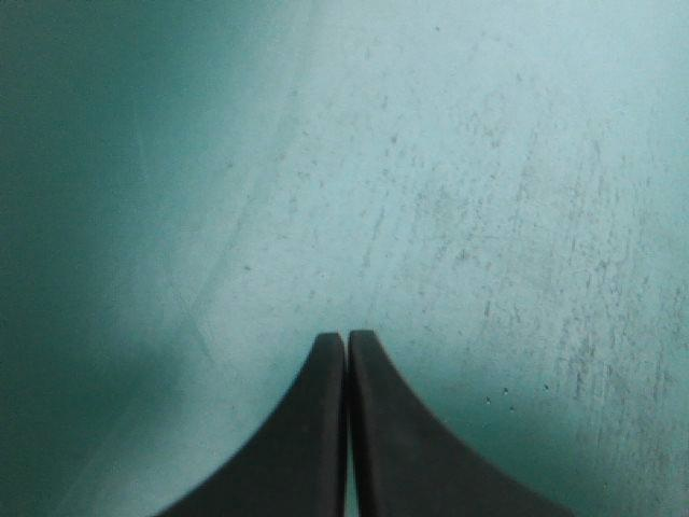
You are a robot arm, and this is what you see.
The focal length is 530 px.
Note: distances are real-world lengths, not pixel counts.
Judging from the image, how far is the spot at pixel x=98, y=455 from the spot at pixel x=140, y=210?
Approx. 10.1 centimeters
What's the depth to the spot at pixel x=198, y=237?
Approx. 24.5 centimeters
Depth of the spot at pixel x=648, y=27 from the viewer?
Approx. 42.5 centimeters
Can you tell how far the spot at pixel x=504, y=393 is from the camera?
Approx. 30.0 centimeters
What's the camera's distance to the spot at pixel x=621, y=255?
Approx. 36.1 centimeters
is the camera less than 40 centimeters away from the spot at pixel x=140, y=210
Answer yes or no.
Yes
